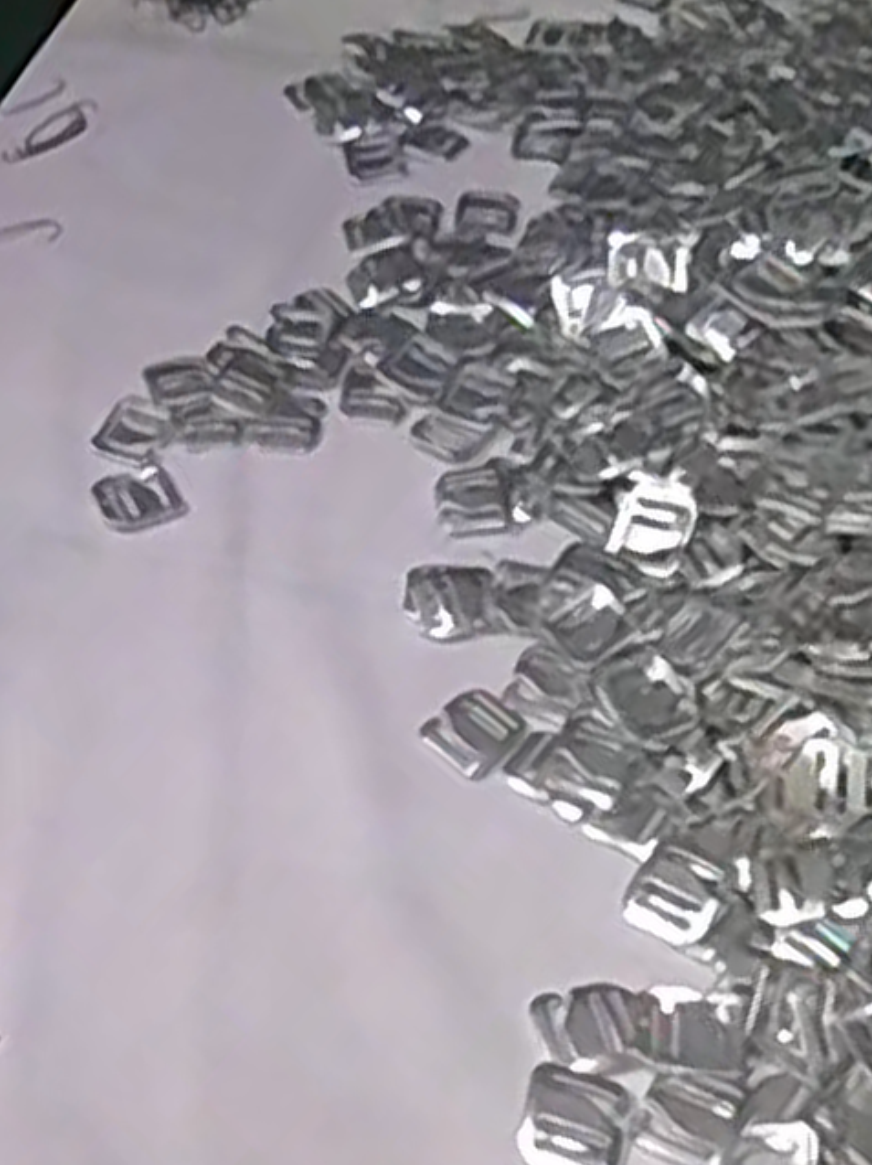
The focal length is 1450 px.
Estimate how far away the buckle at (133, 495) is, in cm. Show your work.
Edge pixels: (97, 509), (178, 486)
True size ≈ 3.6 cm
Size in the image = √((178 − 97)² + (509 − 486)²) = 84 px
Depth = focal length × true size ÷ size in the image = 1450 × 3.6 ÷ 84 = 62.1 cm
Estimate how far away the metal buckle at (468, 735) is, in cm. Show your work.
Edge pixels: (445, 704), (508, 760)
True size ≈ 3.2 cm
Size in the image = √((508 − 445)² + (760 − 704)²) = 84 px
Depth = focal length × true size ÷ size in the image = 1450 × 3.2 ÷ 84 = 55.2 cm
